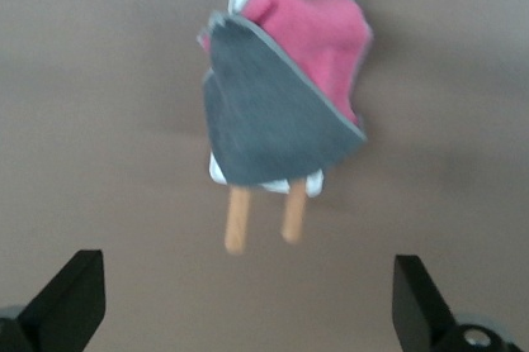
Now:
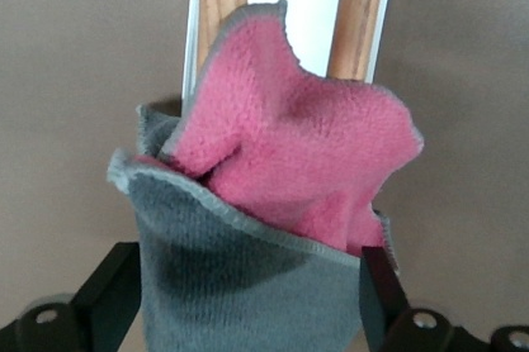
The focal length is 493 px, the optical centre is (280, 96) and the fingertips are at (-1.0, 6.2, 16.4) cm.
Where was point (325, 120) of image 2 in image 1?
[317, 1]
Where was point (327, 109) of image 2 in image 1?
out of view
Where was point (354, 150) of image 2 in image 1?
[331, 19]
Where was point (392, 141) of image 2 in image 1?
[352, 22]
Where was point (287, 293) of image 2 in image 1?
[295, 101]
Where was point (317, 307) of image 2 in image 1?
[310, 120]
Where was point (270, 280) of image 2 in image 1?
[287, 88]
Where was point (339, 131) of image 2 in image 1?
[324, 8]
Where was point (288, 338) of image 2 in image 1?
[293, 131]
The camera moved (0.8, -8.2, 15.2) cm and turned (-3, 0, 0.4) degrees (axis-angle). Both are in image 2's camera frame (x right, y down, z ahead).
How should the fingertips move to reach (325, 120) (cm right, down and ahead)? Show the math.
Match in image 1: (317, 1)
Lens distortion: small
With the camera's turn undone = (317, 1) rotated by (3, 0, -0.4) degrees = (317, -26)
Shift in y = -26 − 120 = -146 px
Pixels from centre = -26 − 96 = -122 px
Depth = (focal length × move down − pixels from centre × move ahead) ÷ shift = (493 × (-8.2) − (-122) × 15.2) ÷ (-146) = (-4042.6 − (-1854.4)) ÷ (-146) = -2188.2 ÷ (-146) = 15.0 cm
Right of the camera = (x − centre x) × depth ÷ focal length = (325 − 280) × 15.0 ÷ 493 = 1.4 cm
Down from the camera = (y − centre y) × depth ÷ focal length = (120 − 96) × 15.0 ÷ 493 = 0.7 cm
Offset = (right, down, depth) − fingertips = (1.4, 0.7, 15.0) − (-1.0, 6.2, 16.4) = (2.4, -5.5, -1.4) cm
Is that point where the fingertips would close? no
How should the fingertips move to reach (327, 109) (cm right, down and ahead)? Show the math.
Match in image 1: out of view, so can't triangulate
Estimated depth ≈ 15.2 cm
Right of the camera = (x − centre x) × depth ÷ focal length = (327 − 280) × 15.2 ÷ 493 = 1.4 cm
Down from the camera = (y − centre y) × depth ÷ focal length = (109 − 96) × 15.2 ÷ 493 = 0.4 cm
Offset = (right, down, depth) − fingertips = (1.4, 0.4, 15.2) − (-1.0, 6.2, 16.4) = (2.4, -5.8, -1.2) cm
Is that point where the fingertips would close? no
